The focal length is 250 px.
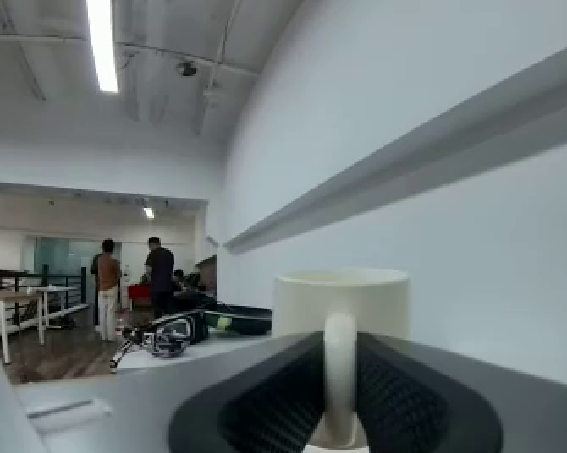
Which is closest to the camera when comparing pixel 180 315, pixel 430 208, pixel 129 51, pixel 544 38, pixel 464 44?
pixel 544 38

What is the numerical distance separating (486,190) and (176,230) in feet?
17.88

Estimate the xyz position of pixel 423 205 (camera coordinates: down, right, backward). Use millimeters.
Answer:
(-72, 490, -805)

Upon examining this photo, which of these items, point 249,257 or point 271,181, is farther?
point 249,257

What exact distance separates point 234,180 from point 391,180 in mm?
2262

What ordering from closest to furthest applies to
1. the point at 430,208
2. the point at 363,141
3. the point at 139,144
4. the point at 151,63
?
1. the point at 430,208
2. the point at 363,141
3. the point at 151,63
4. the point at 139,144

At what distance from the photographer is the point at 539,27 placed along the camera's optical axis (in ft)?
0.96

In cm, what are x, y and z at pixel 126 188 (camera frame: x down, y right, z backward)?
(-45.8, -204.1, -316.6)

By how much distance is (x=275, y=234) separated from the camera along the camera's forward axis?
2112mm

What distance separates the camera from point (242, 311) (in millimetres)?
1370

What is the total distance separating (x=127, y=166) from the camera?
321.6 centimetres

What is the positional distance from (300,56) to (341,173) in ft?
3.46

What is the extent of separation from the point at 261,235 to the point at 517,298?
208.4 centimetres

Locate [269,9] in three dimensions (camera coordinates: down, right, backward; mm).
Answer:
(-1758, -198, -1720)

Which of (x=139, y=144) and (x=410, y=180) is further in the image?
(x=139, y=144)

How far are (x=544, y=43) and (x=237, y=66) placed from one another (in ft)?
8.62

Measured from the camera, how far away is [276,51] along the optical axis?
80.30 inches

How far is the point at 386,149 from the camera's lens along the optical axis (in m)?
0.82

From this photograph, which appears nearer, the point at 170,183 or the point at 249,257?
the point at 249,257

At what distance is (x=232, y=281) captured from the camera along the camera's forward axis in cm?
330.3

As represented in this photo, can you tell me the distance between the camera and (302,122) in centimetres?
141.2

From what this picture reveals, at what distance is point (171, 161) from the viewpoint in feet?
11.34

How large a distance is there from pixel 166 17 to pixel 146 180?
1.99 m
